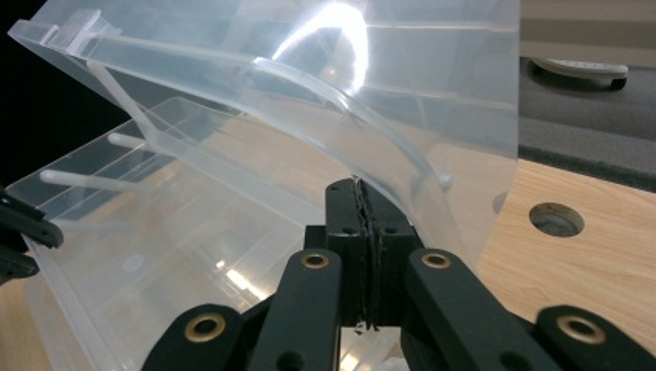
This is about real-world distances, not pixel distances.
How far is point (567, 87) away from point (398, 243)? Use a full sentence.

Taking depth into account, point (567, 87) and point (398, 243) are 188.2 cm apart.

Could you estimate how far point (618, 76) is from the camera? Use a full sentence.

The estimated depth of point (618, 76) from the camera is 142.4 cm.

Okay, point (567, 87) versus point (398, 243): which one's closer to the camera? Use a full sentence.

In the comparison between point (567, 87) and point (398, 243), the closer to the camera is point (398, 243).

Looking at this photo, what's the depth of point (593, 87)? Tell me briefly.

Point (593, 87) lies at roughly 149.7 cm from the camera.

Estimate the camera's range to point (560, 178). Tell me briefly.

The camera is separated from point (560, 178) by 39.1 cm.

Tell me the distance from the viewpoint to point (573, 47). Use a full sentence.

Relative to the camera, point (573, 47) sits at a depth of 109.6 cm.

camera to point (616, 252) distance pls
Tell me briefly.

The z-distance from the camera to point (616, 252) is 31.2 cm.

